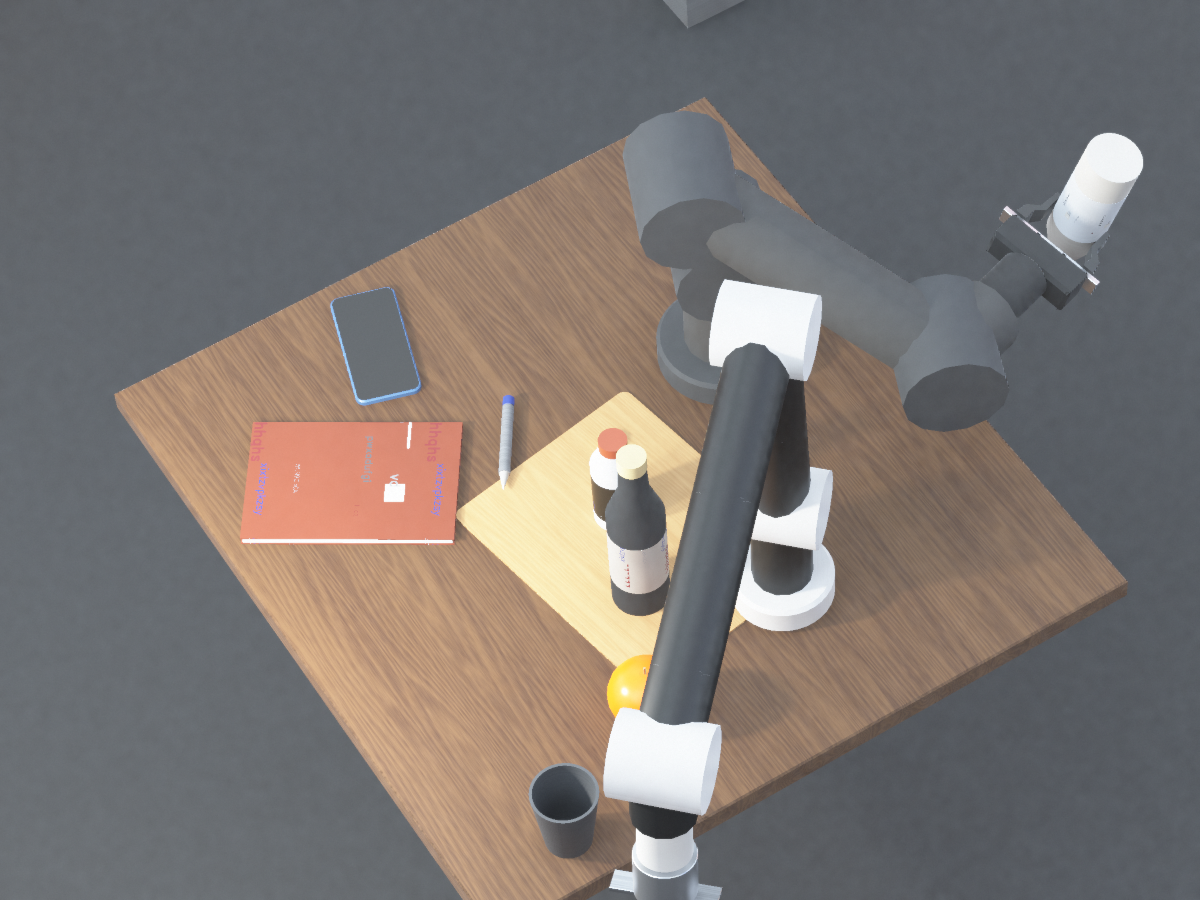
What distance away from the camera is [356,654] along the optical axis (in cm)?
411.4

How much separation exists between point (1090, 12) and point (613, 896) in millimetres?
1515

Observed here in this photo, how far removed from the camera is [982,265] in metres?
5.28

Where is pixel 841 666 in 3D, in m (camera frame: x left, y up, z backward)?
(-0.242, -0.217, -4.076)

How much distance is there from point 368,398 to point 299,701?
73.5 cm

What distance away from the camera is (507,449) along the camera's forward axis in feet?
13.91

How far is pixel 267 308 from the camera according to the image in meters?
5.30

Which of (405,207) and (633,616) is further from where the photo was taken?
(405,207)

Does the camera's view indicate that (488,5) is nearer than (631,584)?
No

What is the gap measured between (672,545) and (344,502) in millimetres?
345

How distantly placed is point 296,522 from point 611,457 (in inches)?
13.72

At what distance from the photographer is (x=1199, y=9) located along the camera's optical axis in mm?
5528

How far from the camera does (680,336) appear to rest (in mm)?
4293

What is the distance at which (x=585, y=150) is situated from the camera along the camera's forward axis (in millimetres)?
5432

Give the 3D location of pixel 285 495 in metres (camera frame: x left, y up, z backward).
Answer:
(0.326, -0.047, -4.226)

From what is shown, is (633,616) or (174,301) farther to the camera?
(174,301)

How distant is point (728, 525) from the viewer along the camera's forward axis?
11.932ft
